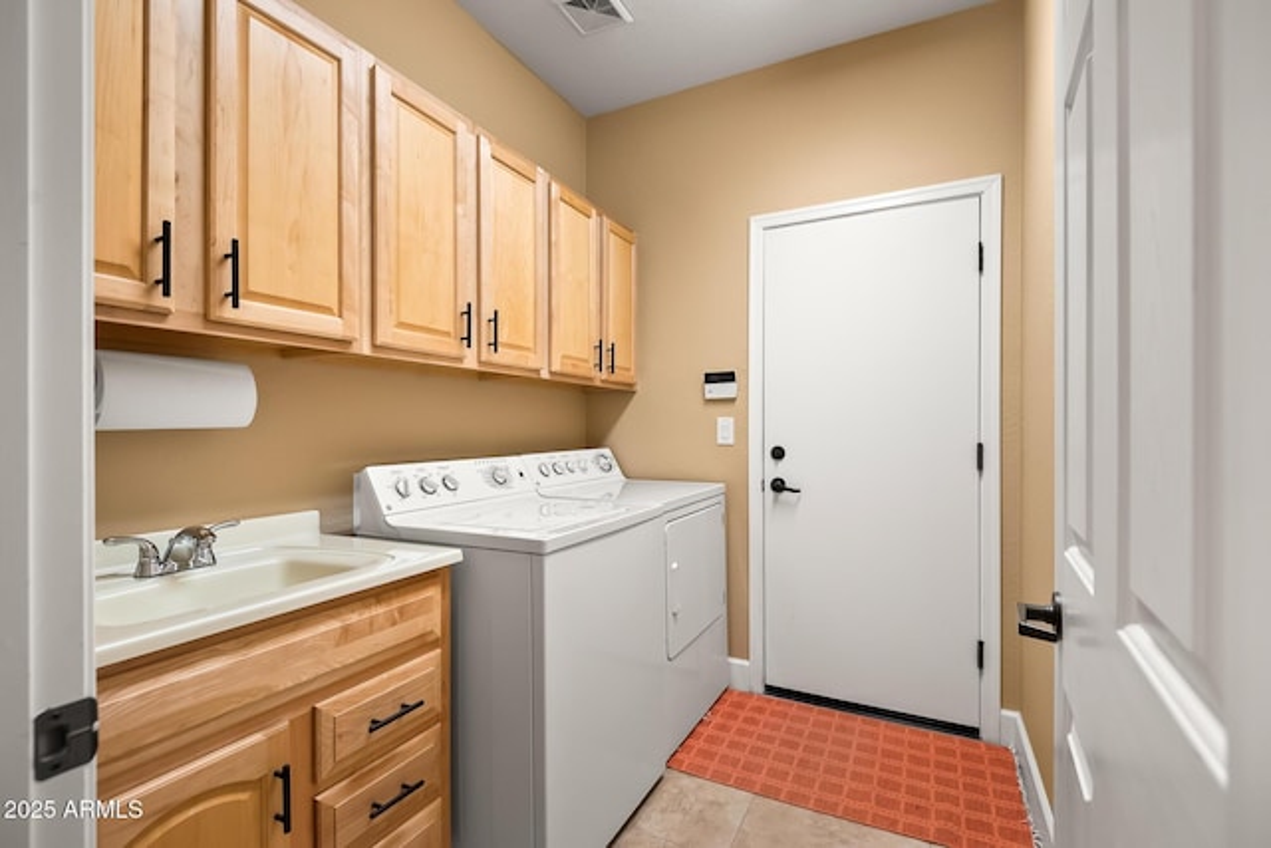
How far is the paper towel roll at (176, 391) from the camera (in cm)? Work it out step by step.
Opposite edges: (95, 391), (257, 391)
True span ≈ 35.6 cm
Apparent span = 257 - 95 = 162 px
Focal length ≈ 570 px
Depth = focal length × true span / apparent span = 570 × 35.6 / 162 = 125.3 cm
